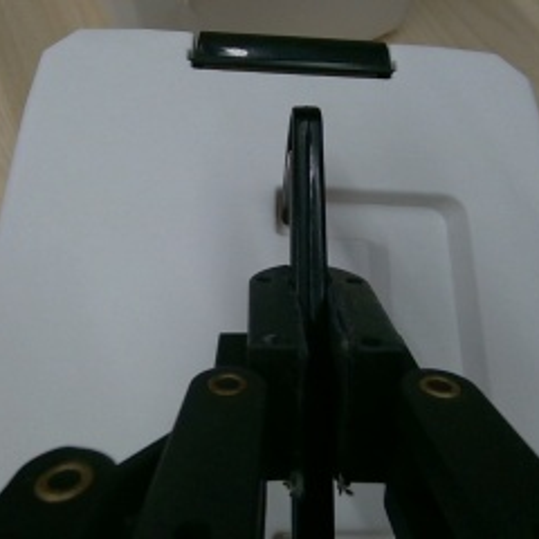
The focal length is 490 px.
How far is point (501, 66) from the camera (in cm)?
17.1
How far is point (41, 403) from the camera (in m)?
0.108
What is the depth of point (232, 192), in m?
0.145
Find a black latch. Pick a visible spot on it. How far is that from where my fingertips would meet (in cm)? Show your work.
Where the fingertips would meet: pixel (294, 297), depth ~ 11.2 cm
Black latch: pixel (290, 55), depth ~ 16.5 cm
Ahead = object depth - fingertip depth = 16.5 - 11.2 = 5.3 cm
Right of the fingertips ~ 0.3 cm
Down from the fingertips ~ -7.9 cm
Distance = sqrt(ahead**2 + right**2 + down**2) = sqrt(5.3**2 + 0.3**2 + (-7.9)**2) = 9.5 cm
